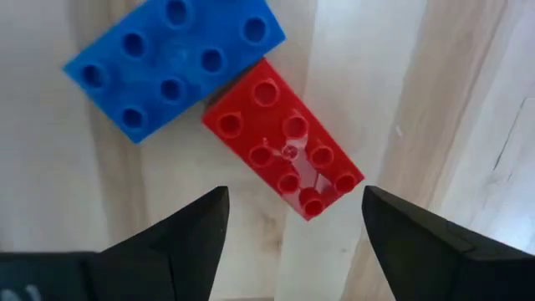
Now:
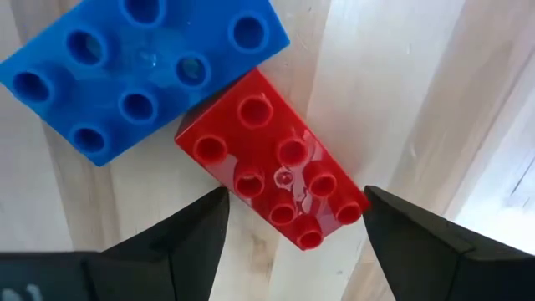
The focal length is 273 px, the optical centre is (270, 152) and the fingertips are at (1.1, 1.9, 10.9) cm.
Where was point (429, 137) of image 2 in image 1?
[412, 118]
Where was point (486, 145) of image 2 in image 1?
[464, 124]
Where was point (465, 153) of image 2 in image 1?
[446, 131]
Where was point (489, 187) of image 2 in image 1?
[472, 162]
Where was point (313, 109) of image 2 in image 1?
[309, 95]
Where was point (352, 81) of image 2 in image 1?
[339, 71]
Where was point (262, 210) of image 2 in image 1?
[271, 179]
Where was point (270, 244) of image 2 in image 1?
[278, 222]
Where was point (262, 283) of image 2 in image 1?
[272, 261]
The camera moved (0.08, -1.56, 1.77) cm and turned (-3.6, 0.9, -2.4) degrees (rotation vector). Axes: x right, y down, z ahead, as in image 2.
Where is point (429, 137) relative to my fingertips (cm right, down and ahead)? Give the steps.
In image 1: (412, 118)
Lens distortion: small
With the camera's turn undone = (412, 118) rotated by (3.6, -0.9, 2.4) degrees = (410, 107)
Disparity in y = 107 - 137 = -30 px
Pixels from centre = 107 - 152 = -45 px
Depth = (focal length · move down - pixels from centre · move ahead) / disparity = (273 · (-1.56) - (-45) · 1.77) / (-30) = (-425.88 - (-79.65)) / (-30) = -346.23 / (-30) = 11.5 cm
Right of the camera = (x - centre x) · depth / focal length = (429 - 270) · 11.5 / 273 = 6.7 cm
Down from the camera = (y - centre y) · depth / focal length = (137 - 152) · 11.5 / 273 = -0.6 cm
Offset = (right, down, depth) - fingertips = (6.7, -0.6, 11.5) - (1.1, 1.9, 10.9) = (5.6, -2.5, 0.6) cm
Would the fingertips close on that exact spot? no
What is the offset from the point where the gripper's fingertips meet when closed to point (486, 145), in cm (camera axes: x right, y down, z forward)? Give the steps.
In image 1: (464, 124)
Lens distortion: small
With the camera's turn undone = (464, 124) rotated by (3.6, -0.9, 2.4) degrees = (460, 115)
Disparity in y = 115 - 145 = -30 px
Pixels from centre = 115 - 152 = -37 px
Depth = (focal length · move down - pixels from centre · move ahead) / disparity = (273 · (-1.56) - (-37) · 1.77) / (-30) = (-425.88 - (-65.49)) / (-30) = -360.39 / (-30) = 12.0 cm
Right of the camera = (x - centre x) · depth / focal length = (486 - 270) · 12.0 / 273 = 9.5 cm
Down from the camera = (y - centre y) · depth / focal length = (145 - 152) · 12.0 / 273 = -0.3 cm
Offset = (right, down, depth) - fingertips = (9.5, -0.3, 12.0) - (1.1, 1.9, 10.9) = (8.4, -2.2, 1.1) cm
Would the fingertips close on that exact spot? no
